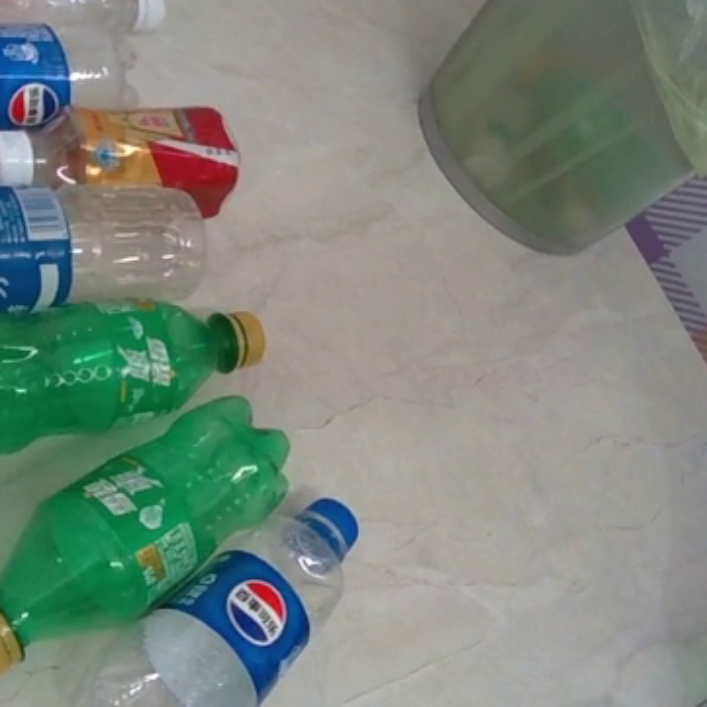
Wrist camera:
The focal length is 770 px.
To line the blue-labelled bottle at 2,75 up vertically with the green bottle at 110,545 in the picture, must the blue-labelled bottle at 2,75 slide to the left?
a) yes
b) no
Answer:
b) no
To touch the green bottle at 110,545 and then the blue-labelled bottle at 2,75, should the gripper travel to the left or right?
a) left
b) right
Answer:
a) left
